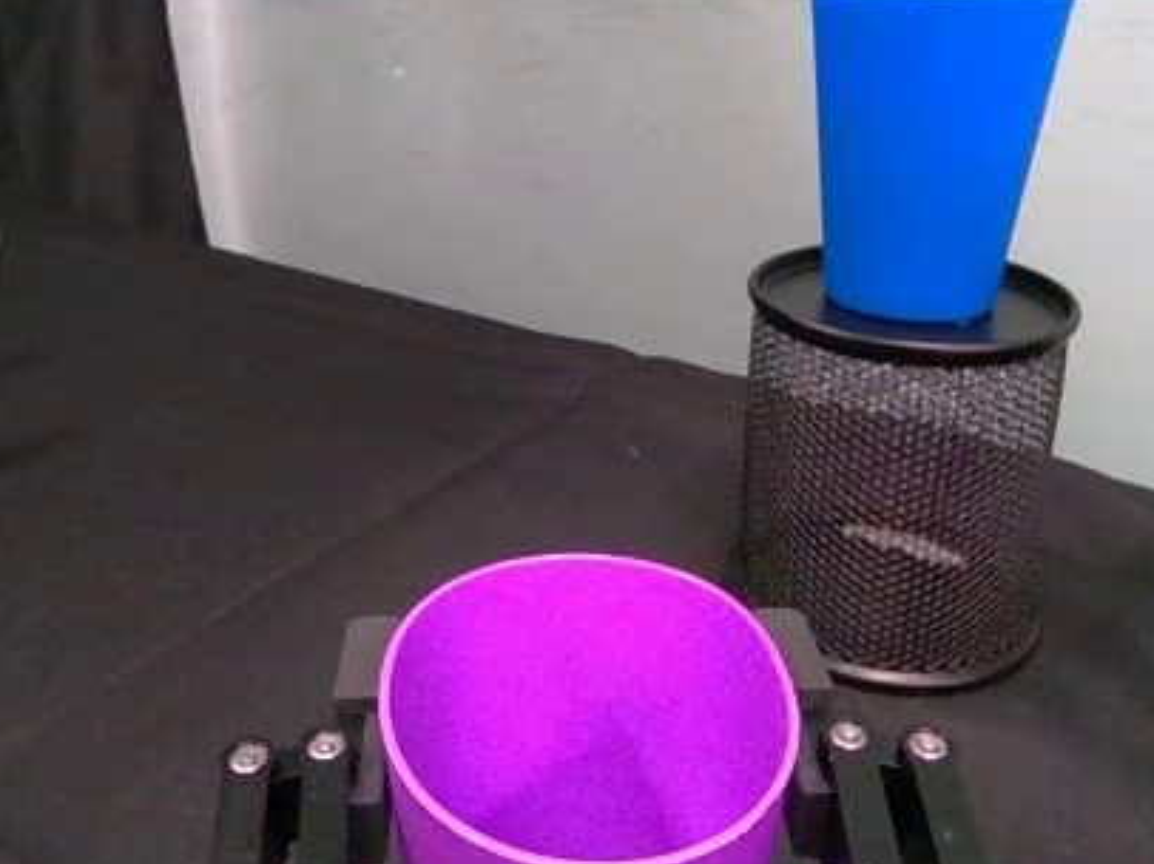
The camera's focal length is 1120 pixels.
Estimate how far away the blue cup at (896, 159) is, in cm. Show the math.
True span ≈ 5.0 cm
Endpoints: (820, 159), (1033, 159)
Span in pixels = 1033 - 820 = 213 px
Depth = focal length · true span / span in pixels = 1120 · 5.0 / 213 = 26.3 cm
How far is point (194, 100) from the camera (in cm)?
108.0
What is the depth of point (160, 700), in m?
0.290
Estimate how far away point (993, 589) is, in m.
0.284
